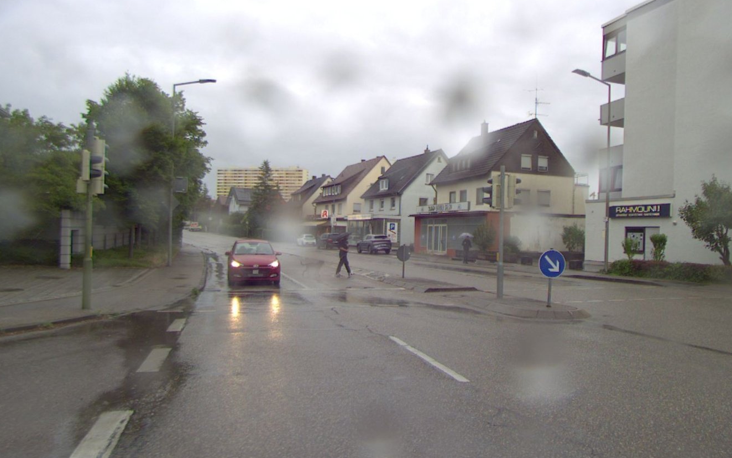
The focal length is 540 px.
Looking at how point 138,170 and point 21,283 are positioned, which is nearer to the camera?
point 21,283

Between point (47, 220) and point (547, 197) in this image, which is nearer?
point (47, 220)

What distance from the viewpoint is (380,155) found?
2939 inches

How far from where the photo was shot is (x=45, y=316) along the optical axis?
912 centimetres

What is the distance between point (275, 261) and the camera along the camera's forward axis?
60.3 feet

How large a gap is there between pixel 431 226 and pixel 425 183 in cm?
1362

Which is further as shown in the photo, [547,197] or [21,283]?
[547,197]

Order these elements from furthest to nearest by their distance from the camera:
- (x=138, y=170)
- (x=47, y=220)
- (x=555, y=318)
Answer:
(x=138, y=170) > (x=47, y=220) > (x=555, y=318)

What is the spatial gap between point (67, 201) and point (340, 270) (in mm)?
11957

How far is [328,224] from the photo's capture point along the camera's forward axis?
73.6 meters

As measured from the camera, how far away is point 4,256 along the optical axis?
752 inches

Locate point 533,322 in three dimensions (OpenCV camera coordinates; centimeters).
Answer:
(303, 161, 976)

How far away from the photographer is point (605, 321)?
11.1m

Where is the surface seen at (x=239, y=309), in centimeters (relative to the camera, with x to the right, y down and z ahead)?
(-417, 255, 1800)

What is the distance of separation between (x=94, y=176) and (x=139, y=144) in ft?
43.5

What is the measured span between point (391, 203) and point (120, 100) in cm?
3875

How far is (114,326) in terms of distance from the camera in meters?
23.4

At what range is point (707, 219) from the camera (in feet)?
68.0

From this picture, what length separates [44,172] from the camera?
18735 mm

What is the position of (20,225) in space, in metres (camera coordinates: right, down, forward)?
(-13.75, -0.11, 21.86)

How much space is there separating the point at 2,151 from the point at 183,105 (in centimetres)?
1257

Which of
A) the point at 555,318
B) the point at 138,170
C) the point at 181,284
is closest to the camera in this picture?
the point at 555,318

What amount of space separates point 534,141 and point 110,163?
31.4m
